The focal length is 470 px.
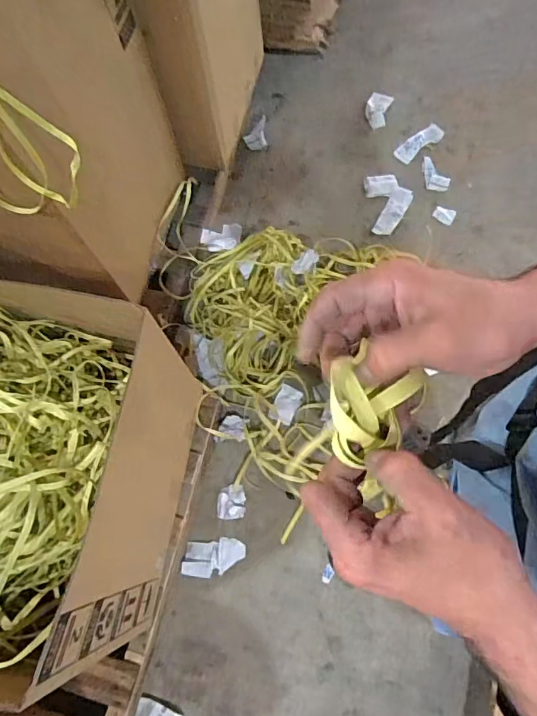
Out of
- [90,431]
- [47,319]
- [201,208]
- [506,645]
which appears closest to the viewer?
[506,645]

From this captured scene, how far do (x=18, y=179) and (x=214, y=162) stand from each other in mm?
869

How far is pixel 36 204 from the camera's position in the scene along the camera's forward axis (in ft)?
3.08

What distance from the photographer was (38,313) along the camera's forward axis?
0.96 m

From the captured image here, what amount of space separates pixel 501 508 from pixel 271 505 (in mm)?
1032

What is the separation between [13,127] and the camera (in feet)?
2.55

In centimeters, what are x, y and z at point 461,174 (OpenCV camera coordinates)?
(69.2, -65.6, 169.7)

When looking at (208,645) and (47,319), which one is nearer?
(47,319)

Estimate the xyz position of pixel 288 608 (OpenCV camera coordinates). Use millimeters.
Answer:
(53, 668, 1267)

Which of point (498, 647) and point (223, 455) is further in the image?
point (223, 455)

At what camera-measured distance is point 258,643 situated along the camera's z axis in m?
1.25

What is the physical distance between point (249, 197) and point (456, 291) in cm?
151.5

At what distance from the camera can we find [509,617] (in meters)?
0.23

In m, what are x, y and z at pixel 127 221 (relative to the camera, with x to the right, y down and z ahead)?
(-0.393, -0.381, 1.325)

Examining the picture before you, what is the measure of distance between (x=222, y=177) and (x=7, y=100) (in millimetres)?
1004

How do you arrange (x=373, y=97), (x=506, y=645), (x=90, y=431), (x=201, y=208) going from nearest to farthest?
(x=506, y=645)
(x=90, y=431)
(x=201, y=208)
(x=373, y=97)

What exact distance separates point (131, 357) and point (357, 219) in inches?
38.03

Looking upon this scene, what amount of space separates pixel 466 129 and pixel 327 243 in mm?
732

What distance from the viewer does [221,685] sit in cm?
121.5

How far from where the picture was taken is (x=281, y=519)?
1332 mm

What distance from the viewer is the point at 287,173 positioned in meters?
1.74

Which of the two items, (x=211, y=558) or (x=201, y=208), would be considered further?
(x=201, y=208)

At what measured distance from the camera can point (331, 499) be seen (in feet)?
0.81
